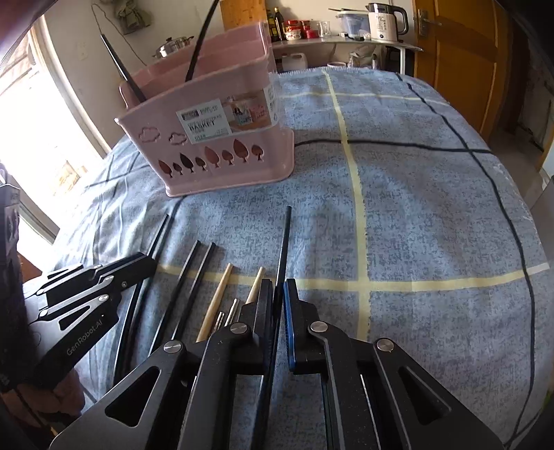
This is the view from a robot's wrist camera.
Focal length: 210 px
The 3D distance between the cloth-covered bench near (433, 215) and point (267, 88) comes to 15.6 cm.
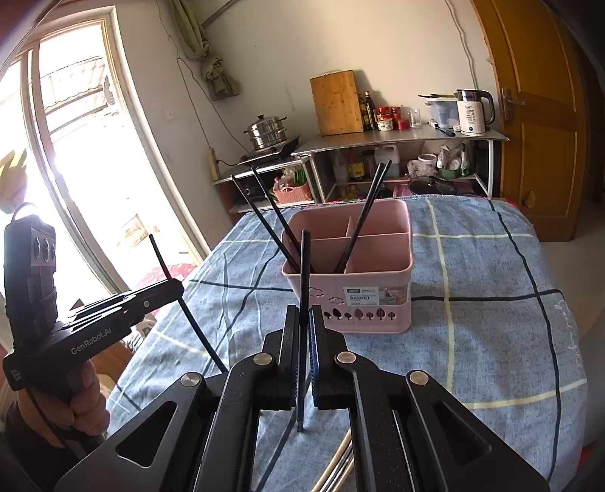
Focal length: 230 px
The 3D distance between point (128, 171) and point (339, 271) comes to 322.0 cm.
